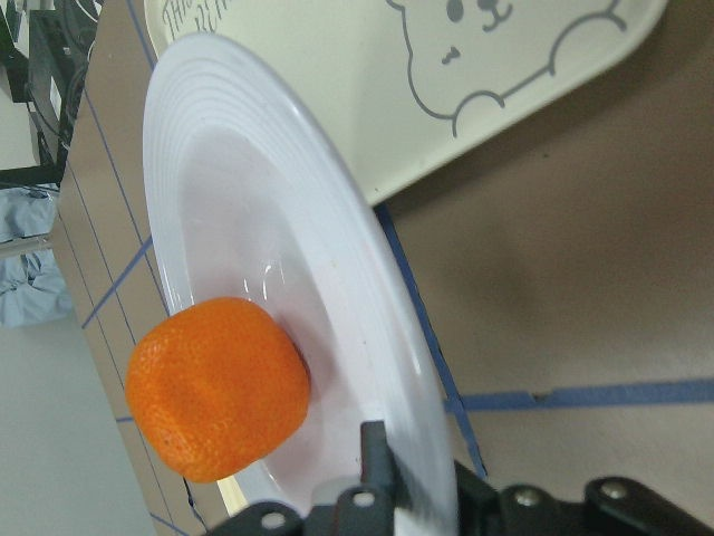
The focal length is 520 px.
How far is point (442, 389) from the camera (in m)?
0.304
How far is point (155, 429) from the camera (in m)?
0.184
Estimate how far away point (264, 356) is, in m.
0.205
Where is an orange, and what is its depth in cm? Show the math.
Location: (219, 384)
Edge pixels: (141, 429), (291, 344)
Size in pixels = sqrt((291 - 141)^2 + (429 - 344)^2) = 172 px
Actual size ≈ 6.6 cm
Depth = focal length * actual size / size in pixels = 520 * 6.6 / 172 = 20.0 cm
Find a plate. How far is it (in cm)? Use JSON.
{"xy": [261, 218], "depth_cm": 22.0}
